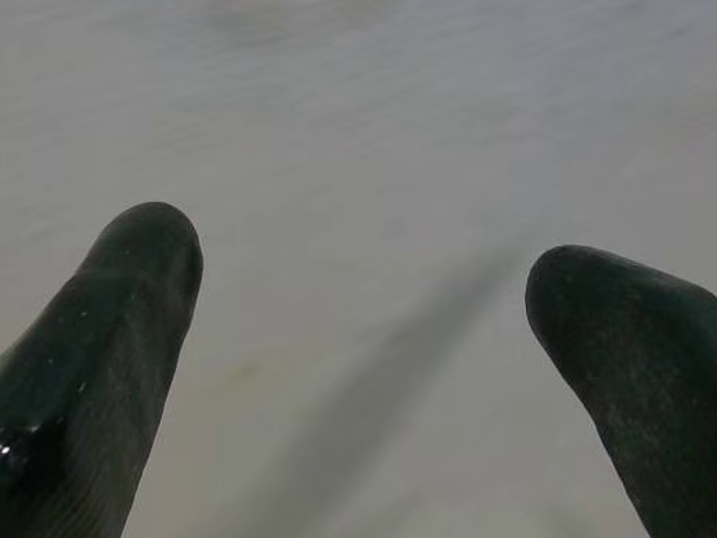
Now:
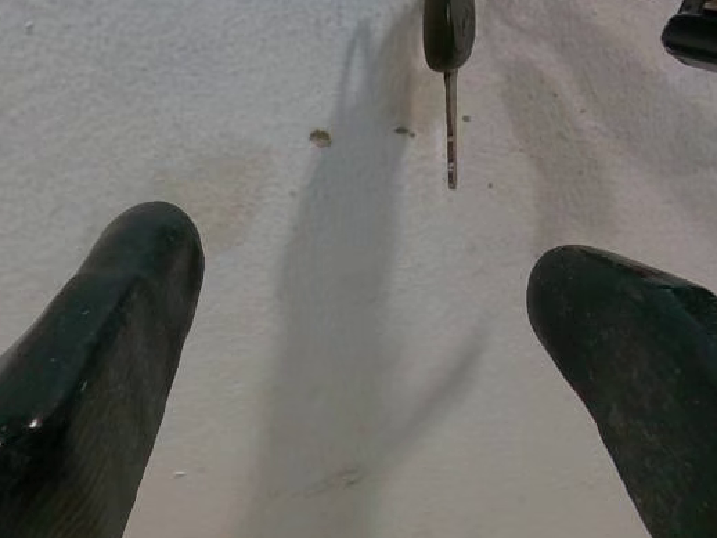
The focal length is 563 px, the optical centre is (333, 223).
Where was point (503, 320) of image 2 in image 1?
[655, 196]
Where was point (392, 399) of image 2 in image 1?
[512, 249]
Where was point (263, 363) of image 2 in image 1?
[409, 168]
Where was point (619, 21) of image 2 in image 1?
out of view
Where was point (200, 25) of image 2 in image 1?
out of view
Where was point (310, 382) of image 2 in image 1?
[445, 206]
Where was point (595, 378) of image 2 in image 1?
on the gripper
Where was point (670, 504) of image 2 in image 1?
on the gripper
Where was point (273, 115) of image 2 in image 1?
out of view
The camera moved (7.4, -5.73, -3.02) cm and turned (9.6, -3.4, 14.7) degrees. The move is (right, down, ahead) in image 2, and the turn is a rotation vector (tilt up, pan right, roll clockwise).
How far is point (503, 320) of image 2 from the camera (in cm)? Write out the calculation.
Same point in image 1: (655, 196)
Lens distortion: small
Without the rotation = (655, 196) rotated by (-9.6, 3.4, -14.7) degrees = (692, 202)
Disparity in x = 692 - 503 = 189 px
Pixels from centre = 692 - 333 = 359 px
Depth = (focal length * move right - pixels from centre * move ahead) / disparity = (563 * 7.4 - 359 * (-3.02)) / 189 = (4166.2 - (-1084.18)) / 189 = 5250.38 / 189 = 27.8 cm
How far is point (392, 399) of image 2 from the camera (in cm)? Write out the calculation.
Same point in image 1: (512, 249)
Lens distortion: small
Without the rotation = (512, 249) rotated by (-9.6, 3.4, -14.7) degrees = (565, 293)
Disparity in x = 565 - 392 = 173 px
Pixels from centre = 565 - 333 = 232 px
Depth = (focal length * move right - pixels from centre * move ahead) / disparity = (563 * 7.4 - 232 * (-3.02)) / 173 = (4166.2 - (-700.64)) / 173 = 4866.84 / 173 = 28.1 cm
